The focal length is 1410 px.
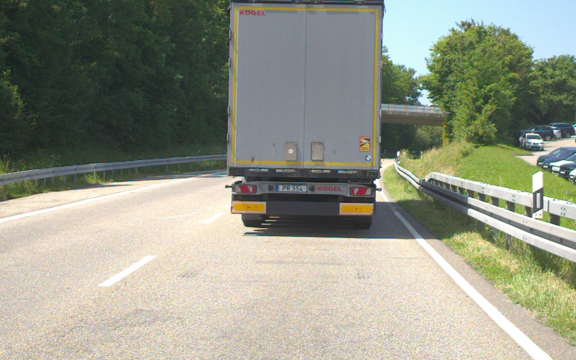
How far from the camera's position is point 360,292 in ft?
51.1

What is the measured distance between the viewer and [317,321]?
12834mm

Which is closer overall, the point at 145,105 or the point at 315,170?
the point at 315,170

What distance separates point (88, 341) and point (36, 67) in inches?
1868

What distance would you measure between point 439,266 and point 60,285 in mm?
5552

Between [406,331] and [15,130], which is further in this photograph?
[15,130]

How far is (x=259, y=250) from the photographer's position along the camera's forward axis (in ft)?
70.8

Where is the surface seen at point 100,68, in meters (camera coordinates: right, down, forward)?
(-8.91, -5.24, 66.97)

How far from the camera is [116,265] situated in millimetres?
18684

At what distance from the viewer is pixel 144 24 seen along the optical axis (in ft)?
220

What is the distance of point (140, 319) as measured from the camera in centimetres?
1297

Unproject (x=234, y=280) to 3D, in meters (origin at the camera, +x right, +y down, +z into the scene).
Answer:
(-0.64, 1.19, 16.94)

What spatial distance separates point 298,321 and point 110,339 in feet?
6.82

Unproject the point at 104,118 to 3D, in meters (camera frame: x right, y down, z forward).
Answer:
(-9.41, -3.10, 72.18)

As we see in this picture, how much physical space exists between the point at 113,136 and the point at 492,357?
210ft

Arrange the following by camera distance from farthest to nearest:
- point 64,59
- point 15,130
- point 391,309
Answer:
point 64,59 > point 15,130 > point 391,309

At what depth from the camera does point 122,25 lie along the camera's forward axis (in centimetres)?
7689

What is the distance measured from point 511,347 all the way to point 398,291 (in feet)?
14.7

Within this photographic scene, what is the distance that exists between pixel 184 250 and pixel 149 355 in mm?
10541

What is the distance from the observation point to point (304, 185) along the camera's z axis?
2630cm

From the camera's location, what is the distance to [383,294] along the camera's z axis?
50.5 ft

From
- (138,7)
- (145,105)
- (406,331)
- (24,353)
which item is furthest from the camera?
(145,105)

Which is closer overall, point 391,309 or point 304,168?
point 391,309
